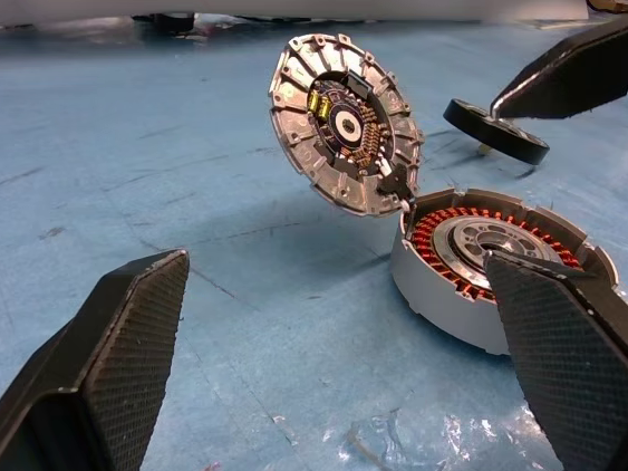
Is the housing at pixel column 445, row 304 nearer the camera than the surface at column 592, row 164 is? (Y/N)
Y
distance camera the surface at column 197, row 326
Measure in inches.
About 7.1in
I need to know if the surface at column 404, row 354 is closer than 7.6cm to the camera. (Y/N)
N
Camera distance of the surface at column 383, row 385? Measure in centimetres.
About 17.0cm
